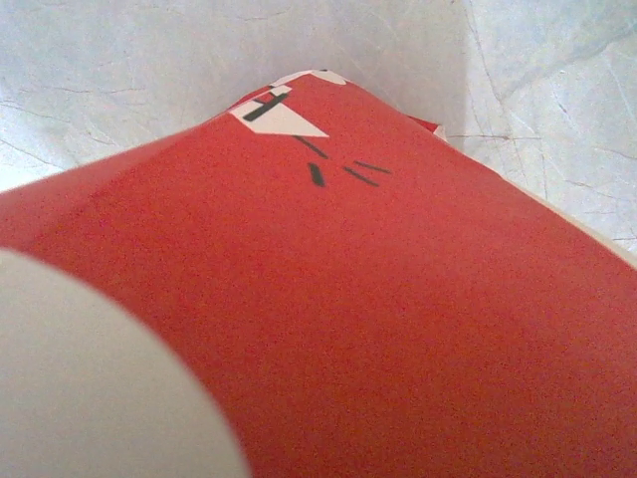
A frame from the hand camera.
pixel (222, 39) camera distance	16.2 cm
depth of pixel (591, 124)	16.1 cm
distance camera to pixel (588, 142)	16.4 cm
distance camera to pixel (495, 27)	14.8 cm
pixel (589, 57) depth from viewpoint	14.9 cm
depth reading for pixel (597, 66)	15.0 cm
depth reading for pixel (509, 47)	15.1 cm
